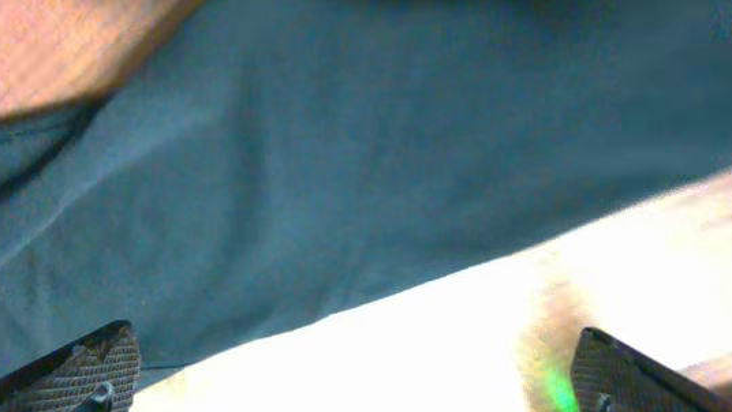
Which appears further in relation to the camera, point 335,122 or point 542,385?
point 542,385

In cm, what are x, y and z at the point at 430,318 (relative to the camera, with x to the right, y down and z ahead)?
(3.0, 5.2, 20.4)

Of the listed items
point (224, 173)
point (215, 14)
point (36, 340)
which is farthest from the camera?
point (36, 340)

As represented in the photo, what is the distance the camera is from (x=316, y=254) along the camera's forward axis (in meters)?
0.187

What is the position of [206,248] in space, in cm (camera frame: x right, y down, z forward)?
(-6.8, 1.8, 18.8)

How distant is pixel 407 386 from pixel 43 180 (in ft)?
0.607

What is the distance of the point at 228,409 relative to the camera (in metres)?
0.238

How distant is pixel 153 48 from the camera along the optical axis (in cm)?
15.0

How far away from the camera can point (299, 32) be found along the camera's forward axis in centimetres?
14.4

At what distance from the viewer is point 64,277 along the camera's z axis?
198 millimetres

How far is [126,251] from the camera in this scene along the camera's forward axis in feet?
0.624

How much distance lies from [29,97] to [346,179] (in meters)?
0.122

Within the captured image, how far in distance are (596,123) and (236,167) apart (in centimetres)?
13.3

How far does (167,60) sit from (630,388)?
0.153 metres

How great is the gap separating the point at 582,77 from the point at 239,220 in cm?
13.8

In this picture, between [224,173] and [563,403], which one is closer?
[224,173]

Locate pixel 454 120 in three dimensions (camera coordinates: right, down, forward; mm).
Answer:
(31, -31, 159)

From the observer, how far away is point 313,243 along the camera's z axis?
0.185 m

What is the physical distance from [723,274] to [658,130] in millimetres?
79

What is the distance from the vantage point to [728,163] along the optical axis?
0.163m

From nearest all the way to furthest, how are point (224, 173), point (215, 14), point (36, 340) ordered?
point (215, 14) → point (224, 173) → point (36, 340)

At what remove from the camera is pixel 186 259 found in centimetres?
19.1

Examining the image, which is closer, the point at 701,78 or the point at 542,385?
the point at 701,78
